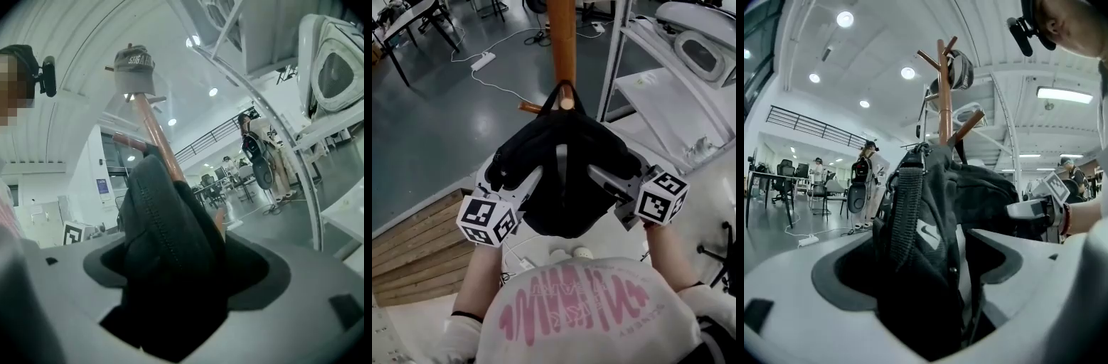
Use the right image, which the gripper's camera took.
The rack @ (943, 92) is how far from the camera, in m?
0.228
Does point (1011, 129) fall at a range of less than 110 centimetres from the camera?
Yes.
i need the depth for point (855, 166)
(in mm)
1449
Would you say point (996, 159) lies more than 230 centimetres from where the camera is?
No.
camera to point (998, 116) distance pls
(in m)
0.865
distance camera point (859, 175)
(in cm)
144.3
